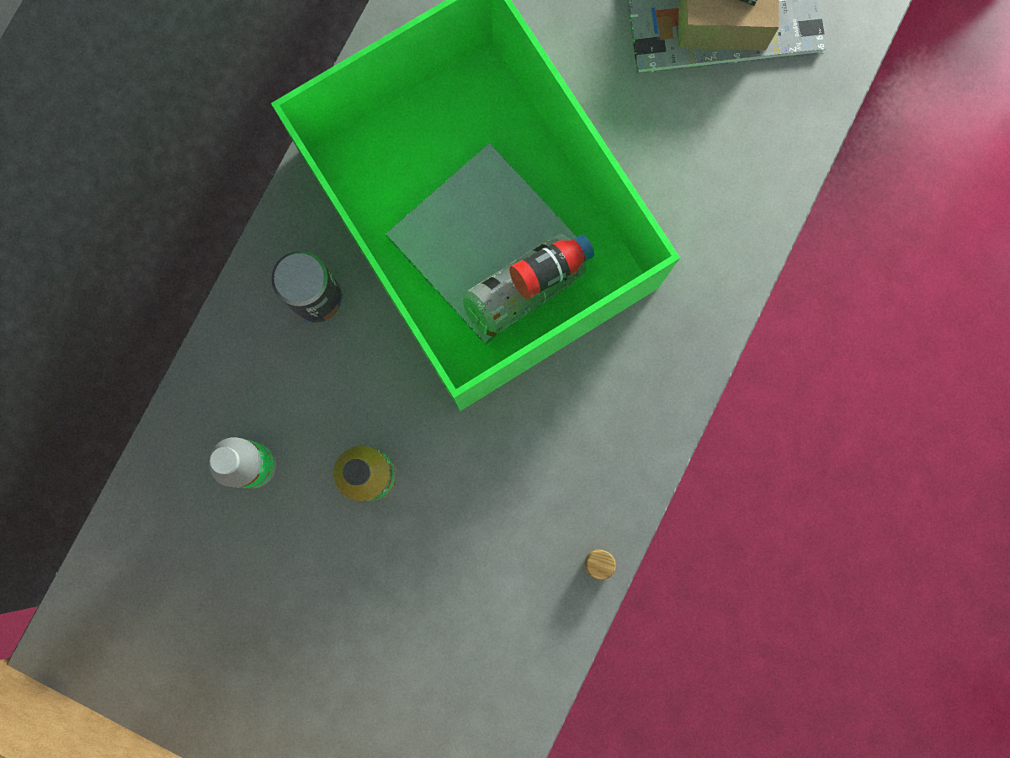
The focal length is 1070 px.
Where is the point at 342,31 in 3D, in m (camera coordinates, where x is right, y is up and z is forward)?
(-0.266, 0.570, 1.765)

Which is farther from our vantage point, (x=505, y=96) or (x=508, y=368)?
(x=505, y=96)

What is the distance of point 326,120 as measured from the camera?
1342mm

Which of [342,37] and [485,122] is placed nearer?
[485,122]

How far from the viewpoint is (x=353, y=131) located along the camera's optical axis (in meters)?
1.402

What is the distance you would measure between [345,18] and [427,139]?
0.470 meters

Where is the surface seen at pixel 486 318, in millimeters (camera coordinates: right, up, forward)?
(-22, 71, 1263)

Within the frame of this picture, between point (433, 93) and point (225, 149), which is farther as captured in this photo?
point (225, 149)

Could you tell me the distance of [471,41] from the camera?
1.379m

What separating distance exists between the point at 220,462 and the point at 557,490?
41.4cm

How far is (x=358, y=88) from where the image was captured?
131.4cm

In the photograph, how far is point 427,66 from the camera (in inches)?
54.03

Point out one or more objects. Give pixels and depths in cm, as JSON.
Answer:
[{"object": "can", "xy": [306, 286], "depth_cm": 125.6}]

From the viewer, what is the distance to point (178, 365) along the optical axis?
4.489 feet

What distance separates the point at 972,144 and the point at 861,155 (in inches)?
9.65

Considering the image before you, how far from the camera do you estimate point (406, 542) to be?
1342 mm

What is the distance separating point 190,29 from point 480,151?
14.84 inches

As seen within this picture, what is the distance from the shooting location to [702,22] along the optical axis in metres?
1.336
